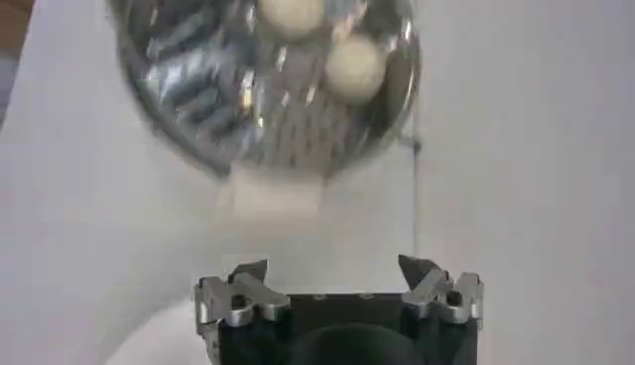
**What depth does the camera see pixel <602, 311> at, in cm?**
37.0

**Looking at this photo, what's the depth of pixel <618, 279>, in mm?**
369

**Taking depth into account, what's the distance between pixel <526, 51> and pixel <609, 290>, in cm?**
32.9

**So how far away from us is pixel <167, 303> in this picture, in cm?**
39.2

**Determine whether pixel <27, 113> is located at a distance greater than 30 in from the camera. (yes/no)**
no

